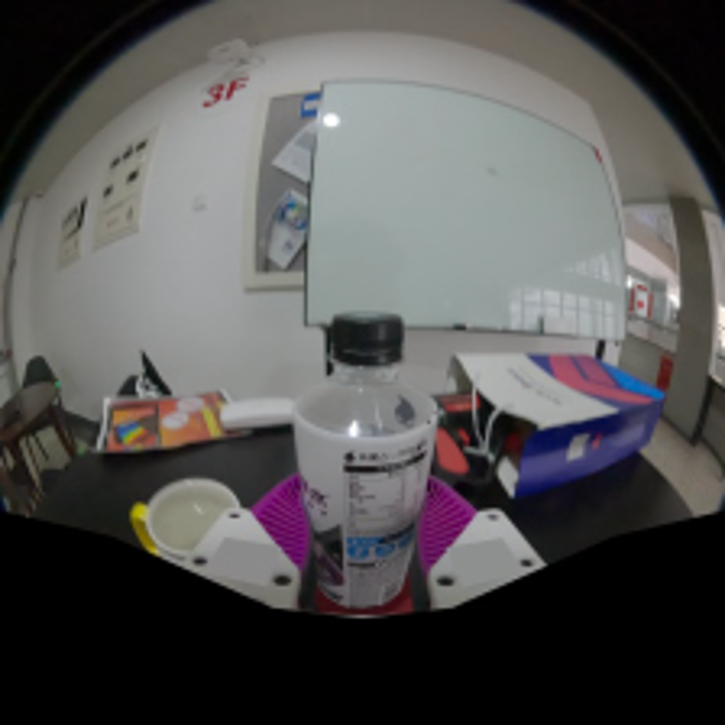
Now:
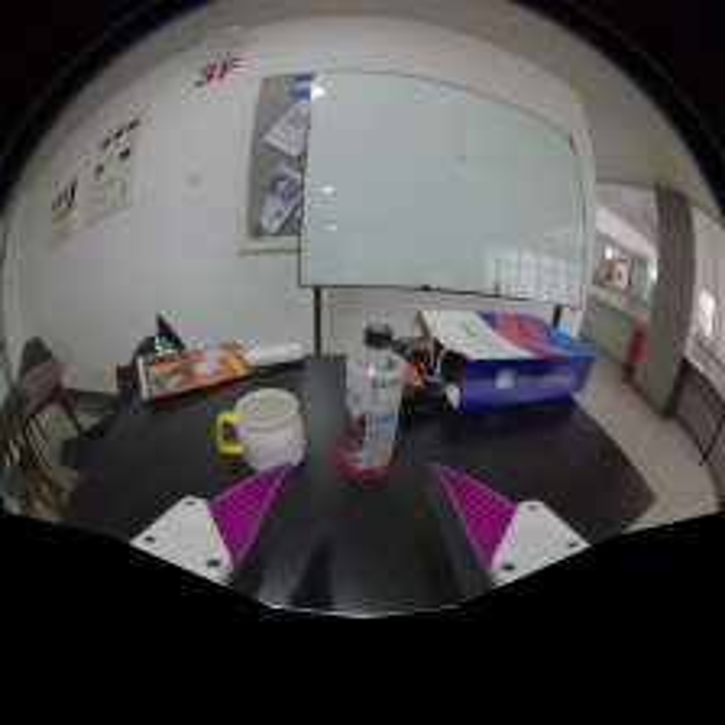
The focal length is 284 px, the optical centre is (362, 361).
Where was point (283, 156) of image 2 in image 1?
[293, 182]
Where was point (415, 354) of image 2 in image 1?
[452, 417]
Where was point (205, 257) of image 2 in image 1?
[209, 292]
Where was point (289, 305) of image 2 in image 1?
[301, 350]
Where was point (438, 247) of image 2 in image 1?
[472, 277]
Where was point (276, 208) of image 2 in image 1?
[286, 239]
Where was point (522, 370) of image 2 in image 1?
[597, 432]
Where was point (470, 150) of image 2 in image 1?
[499, 163]
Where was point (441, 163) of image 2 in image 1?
[469, 177]
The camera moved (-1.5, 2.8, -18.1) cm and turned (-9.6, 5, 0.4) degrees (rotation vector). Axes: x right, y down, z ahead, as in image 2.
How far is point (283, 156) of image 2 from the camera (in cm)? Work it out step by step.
Same point in image 1: (293, 182)
Lens distortion: too large to triangulate
Depth by eye ~ 100.2 cm
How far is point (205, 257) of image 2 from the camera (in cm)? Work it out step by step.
Same point in image 1: (209, 292)
Lens distortion: too large to triangulate
Depth by eye ~ 119.4 cm
